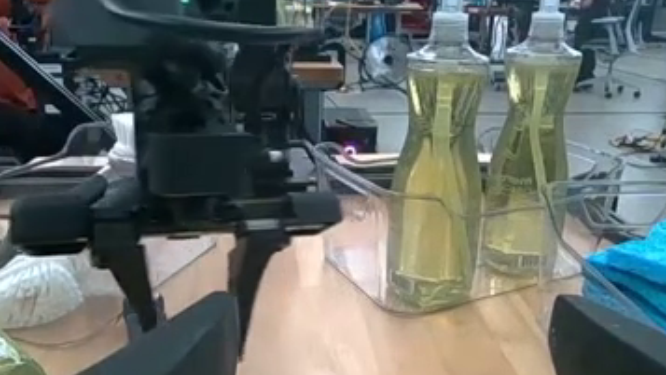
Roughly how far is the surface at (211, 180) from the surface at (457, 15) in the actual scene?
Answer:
approx. 25.8 cm
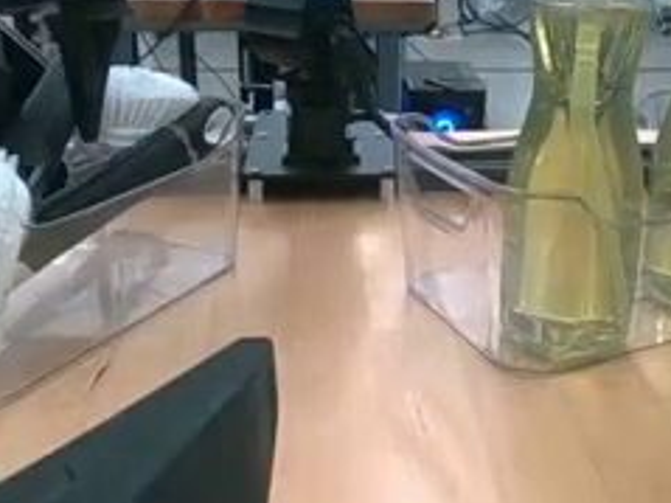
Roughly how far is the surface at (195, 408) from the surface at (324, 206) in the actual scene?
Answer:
approx. 66.9 cm
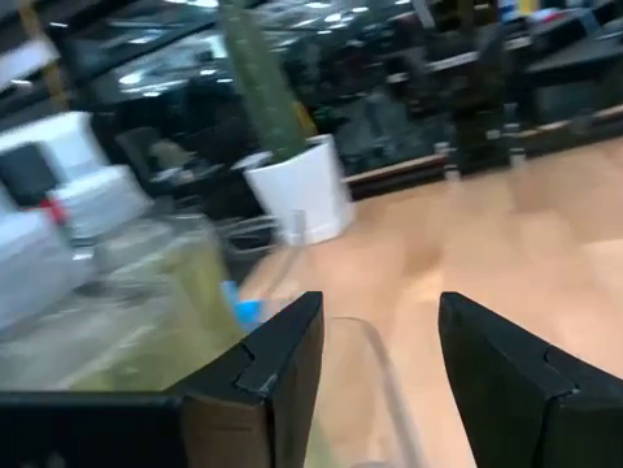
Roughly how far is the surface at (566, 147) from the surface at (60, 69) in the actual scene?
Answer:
approx. 468.9 cm
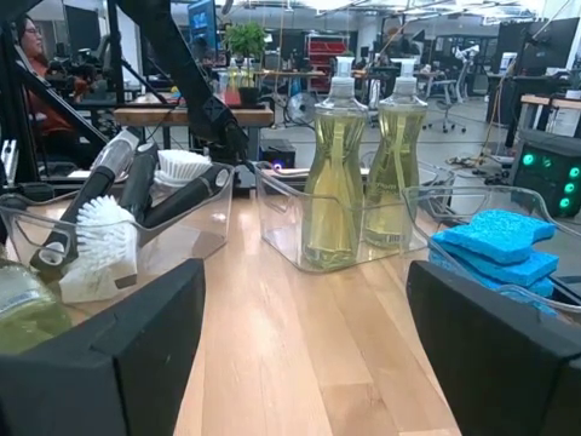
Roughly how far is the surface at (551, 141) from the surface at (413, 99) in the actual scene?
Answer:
approx. 304.7 cm
